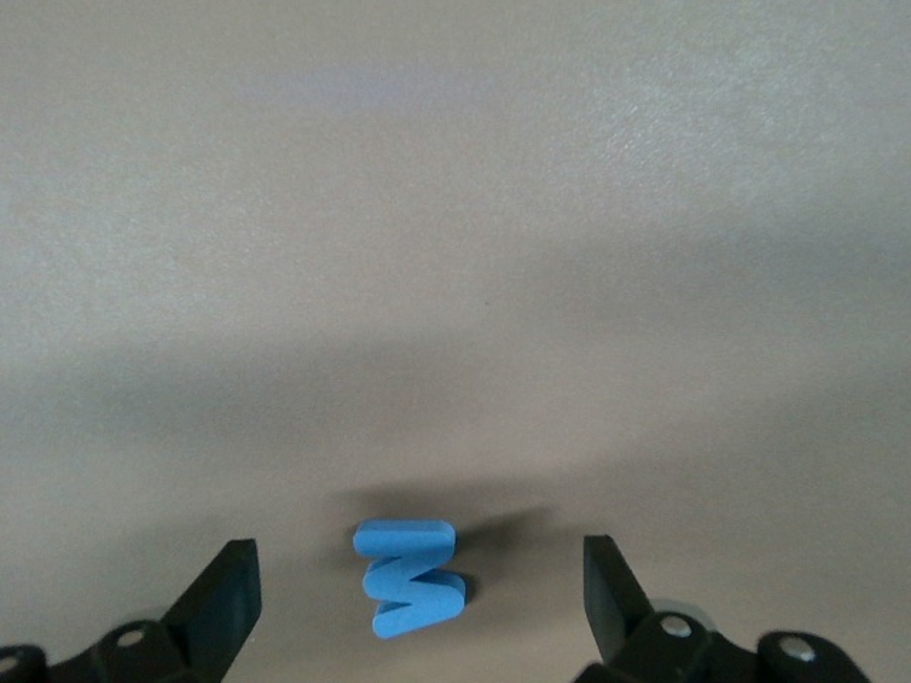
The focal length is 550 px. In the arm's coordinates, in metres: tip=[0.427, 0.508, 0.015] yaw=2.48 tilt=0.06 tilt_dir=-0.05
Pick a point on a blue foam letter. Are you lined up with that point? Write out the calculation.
Blue foam letter: at (422, 596)
Where the gripper would land: (425, 528)
Offset right in the image: about -0.002 m
Offset up in the image: about -0.025 m
Image right, in the arm's axes = (cos(yaw), sin(yaw)) = (cos(2.48), sin(2.48)) = (-0.789, 0.614)
Image up, in the arm's axes = (-sin(yaw), cos(yaw)) = (-0.614, -0.789)
Move = offset right * image right + offset up * image up = -0.002 * (-0.789, 0.614) + (-0.025) * (-0.614, -0.789) = (0.017, 0.018) m
Target = tip + move = (0.427, 0.508) + (0.017, 0.018) = (0.444, 0.526) m
Distance to move = sqrt(0.017^2 + 0.018^2) = 0.025 m
Lined up (within 0.02 m)? 0.025 >= 0.02, so no
